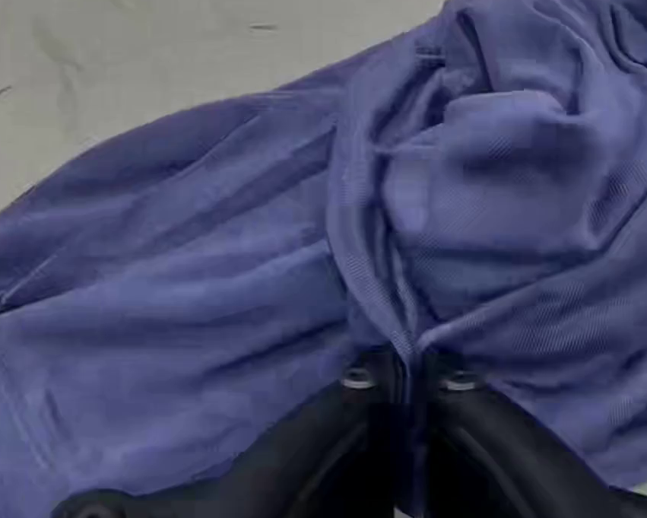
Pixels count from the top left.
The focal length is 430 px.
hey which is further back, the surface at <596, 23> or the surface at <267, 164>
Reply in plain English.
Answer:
Of the surface at <596, 23> and the surface at <267, 164>, the one farther from the camera is the surface at <267, 164>.
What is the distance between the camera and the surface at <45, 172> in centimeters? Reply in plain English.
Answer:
In camera coordinates, the surface at <45, 172> has a depth of 15.3 cm.
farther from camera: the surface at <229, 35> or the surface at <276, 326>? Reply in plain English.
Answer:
As for the surface at <229, 35> and the surface at <276, 326>, the farther away is the surface at <229, 35>.
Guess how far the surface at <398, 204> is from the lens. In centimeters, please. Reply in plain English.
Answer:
The z-distance from the camera to the surface at <398, 204> is 10.6 cm.
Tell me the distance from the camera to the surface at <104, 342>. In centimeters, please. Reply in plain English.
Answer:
Seen from the camera, the surface at <104, 342> lies at a depth of 12.1 cm.
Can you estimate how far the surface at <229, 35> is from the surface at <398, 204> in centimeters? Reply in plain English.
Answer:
Between the surface at <398, 204> and the surface at <229, 35>, the distance is 13.8 cm.
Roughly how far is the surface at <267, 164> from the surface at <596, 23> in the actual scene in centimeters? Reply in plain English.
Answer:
As the crow flies, the surface at <267, 164> to the surface at <596, 23> is 10.9 cm.
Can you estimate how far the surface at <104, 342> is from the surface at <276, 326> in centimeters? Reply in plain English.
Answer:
Between the surface at <276, 326> and the surface at <104, 342>, the distance is 5.3 cm.
